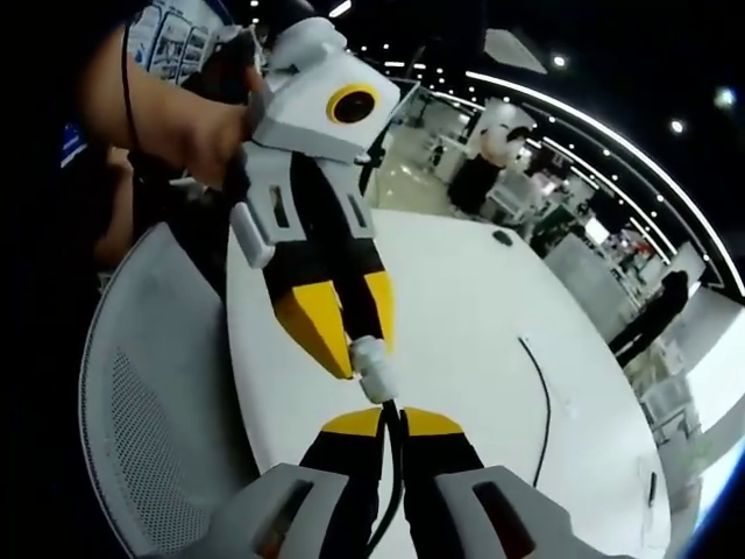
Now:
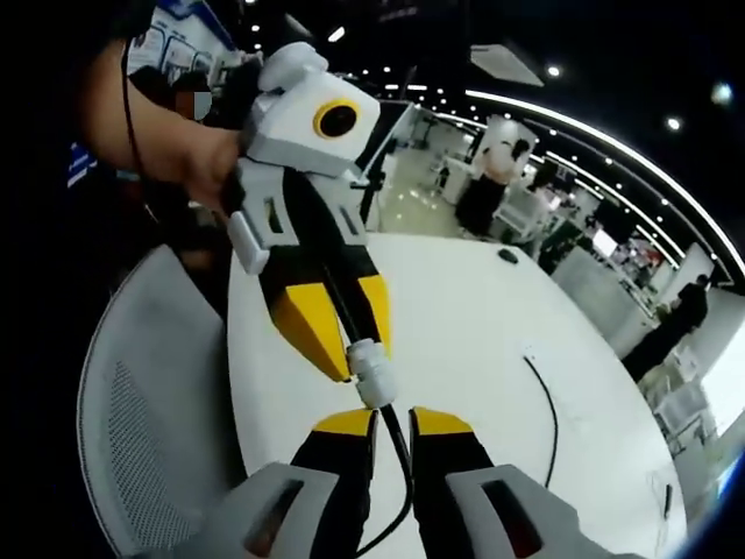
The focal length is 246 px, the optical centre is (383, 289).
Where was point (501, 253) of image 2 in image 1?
[495, 234]
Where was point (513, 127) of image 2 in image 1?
[512, 111]
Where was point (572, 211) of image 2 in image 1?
[565, 197]
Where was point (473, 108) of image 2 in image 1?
[471, 89]
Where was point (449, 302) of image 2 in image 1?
[447, 283]
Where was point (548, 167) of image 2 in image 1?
[545, 152]
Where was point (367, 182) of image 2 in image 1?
[367, 158]
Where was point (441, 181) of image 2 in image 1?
[435, 159]
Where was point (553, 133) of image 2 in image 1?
[552, 120]
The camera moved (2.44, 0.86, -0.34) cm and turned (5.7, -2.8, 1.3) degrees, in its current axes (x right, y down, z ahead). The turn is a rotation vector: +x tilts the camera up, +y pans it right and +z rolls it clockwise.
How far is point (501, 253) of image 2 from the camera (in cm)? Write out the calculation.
Same point in image 1: (495, 234)
Lens distortion: too large to triangulate
Estimated depth ≈ 90.6 cm
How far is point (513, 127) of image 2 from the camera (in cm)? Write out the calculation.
Same point in image 1: (512, 111)
Lens distortion: too large to triangulate
Estimated depth ≈ 419.4 cm
